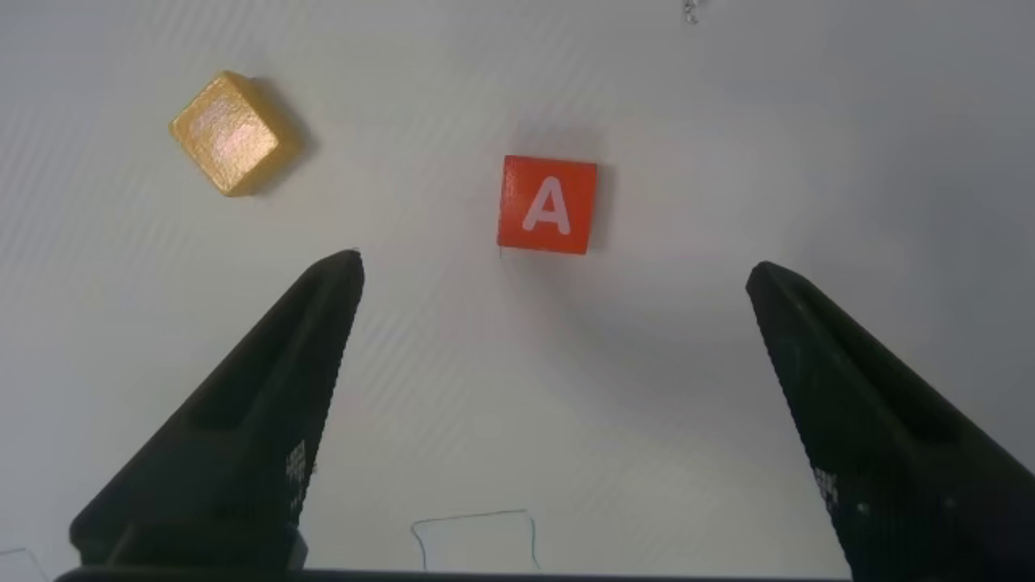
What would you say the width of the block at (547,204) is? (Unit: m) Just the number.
0.029
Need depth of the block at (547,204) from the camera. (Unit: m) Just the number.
0.170
